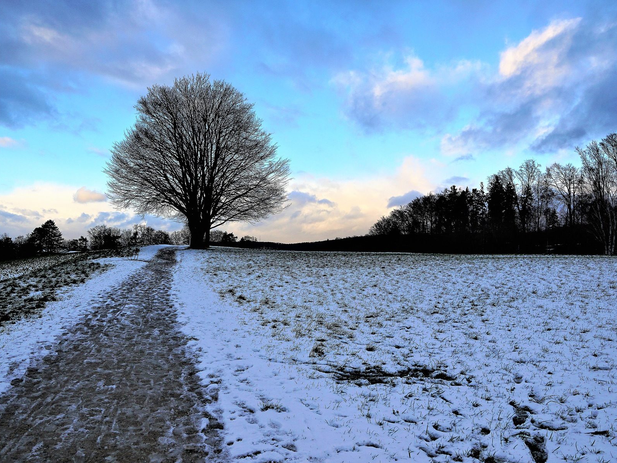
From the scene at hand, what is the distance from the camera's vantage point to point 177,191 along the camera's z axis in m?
26.5

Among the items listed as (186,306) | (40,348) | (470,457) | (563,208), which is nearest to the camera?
(470,457)

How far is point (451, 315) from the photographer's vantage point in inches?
393

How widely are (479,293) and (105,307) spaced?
1332cm

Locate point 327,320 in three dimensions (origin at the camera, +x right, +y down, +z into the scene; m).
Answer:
(0.56, 2.75, 9.62)

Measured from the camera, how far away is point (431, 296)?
12141 mm

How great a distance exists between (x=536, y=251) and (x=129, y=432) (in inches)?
1932

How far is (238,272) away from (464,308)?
36.7 feet

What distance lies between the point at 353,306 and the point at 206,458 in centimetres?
818

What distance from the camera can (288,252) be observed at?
1083 inches

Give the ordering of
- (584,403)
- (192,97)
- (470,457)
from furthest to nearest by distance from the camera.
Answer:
(192,97)
(584,403)
(470,457)

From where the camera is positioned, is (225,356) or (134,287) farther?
(134,287)

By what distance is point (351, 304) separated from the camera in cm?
1143

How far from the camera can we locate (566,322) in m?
8.76

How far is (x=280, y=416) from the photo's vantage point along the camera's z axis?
4.45 m

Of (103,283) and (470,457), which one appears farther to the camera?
(103,283)

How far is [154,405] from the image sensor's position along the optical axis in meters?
4.45

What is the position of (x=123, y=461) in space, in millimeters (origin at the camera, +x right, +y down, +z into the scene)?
(-2001, 2477, 3278)

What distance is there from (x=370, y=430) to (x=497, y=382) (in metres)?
2.98

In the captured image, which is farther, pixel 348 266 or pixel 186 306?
pixel 348 266

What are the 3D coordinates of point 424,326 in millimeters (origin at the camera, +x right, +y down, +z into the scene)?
(3315, 2734, 9117)

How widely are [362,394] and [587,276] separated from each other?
46.8ft

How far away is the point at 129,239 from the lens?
75.9 meters
